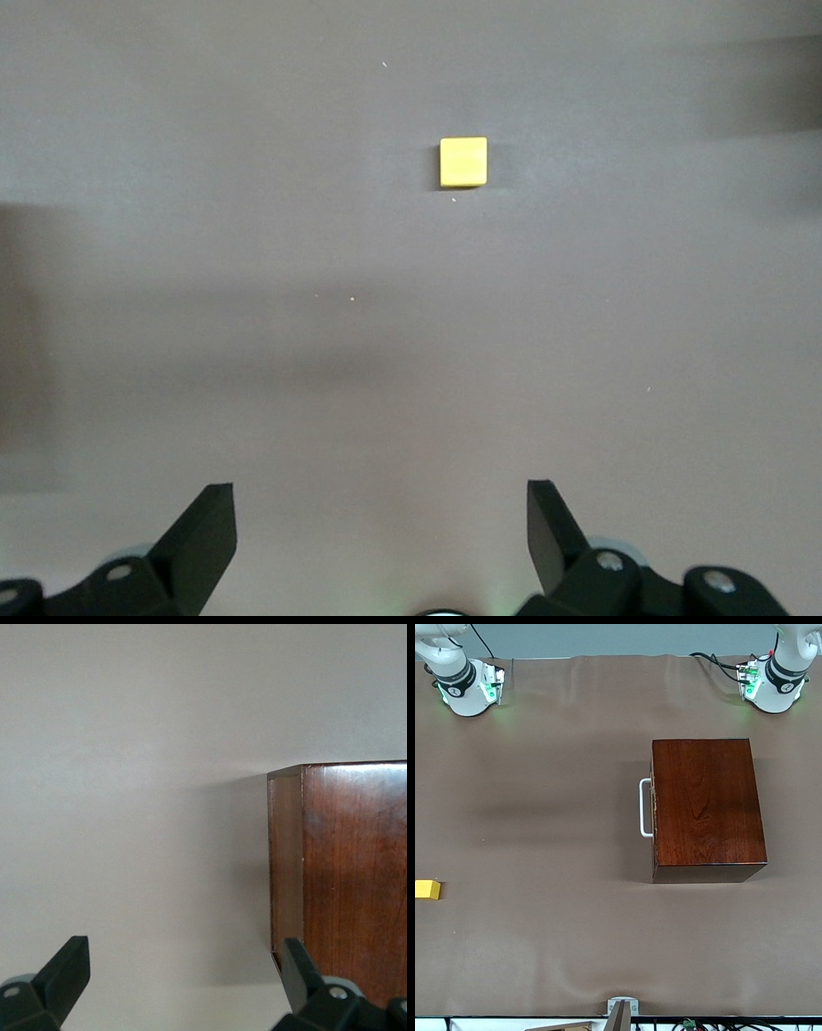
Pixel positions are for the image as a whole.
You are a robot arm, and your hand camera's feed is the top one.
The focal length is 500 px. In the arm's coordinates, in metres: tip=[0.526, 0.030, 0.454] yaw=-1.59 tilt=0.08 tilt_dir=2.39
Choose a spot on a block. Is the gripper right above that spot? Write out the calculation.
Block: pixel (464, 162)
Where the gripper would land: (422, 293)
Error right in the image ≈ 0.048 m
Error up in the image ≈ 0.150 m
Image right, in the arm's axes = (cos(yaw), sin(yaw)) = (cos(-1.59), sin(-1.59)) = (-0.019, -1.000)
Image up, in the arm's axes = (-sin(yaw), cos(yaw)) = (1.000, -0.019)
Move = error right × image right + error up × image up = 0.048 × (-0.019, -1.000) + 0.150 × (1.000, -0.019) = (0.149, -0.051) m
New position = tip + move = (0.526, 0.030) + (0.149, -0.051) = (0.675, -0.021) m
Length of the move = √(0.149² + (-0.051)²) = 0.157 m
Lined up (within 0.02 m)? 0.157 ≥ 0.02, so no
